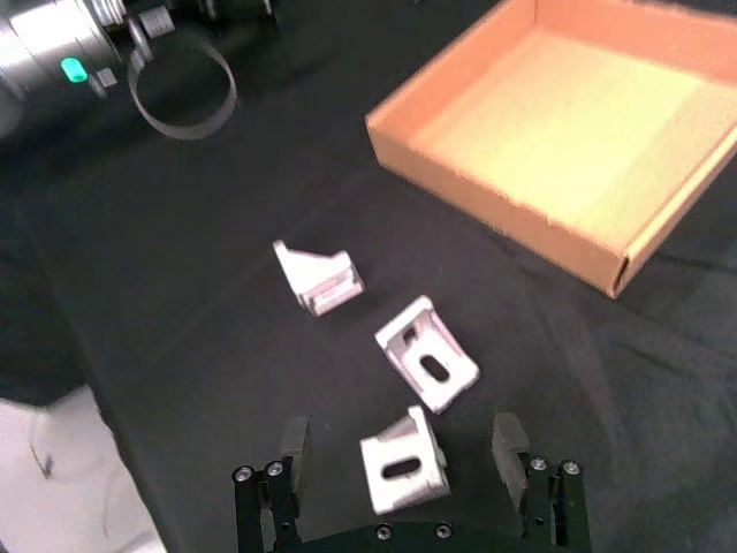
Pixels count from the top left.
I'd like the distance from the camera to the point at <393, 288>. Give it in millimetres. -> 298 mm
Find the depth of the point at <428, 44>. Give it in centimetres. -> 43.0 cm
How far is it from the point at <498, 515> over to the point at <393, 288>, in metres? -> 0.142 m
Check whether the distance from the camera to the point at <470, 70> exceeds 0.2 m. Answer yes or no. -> Yes
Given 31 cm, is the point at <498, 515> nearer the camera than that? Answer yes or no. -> Yes
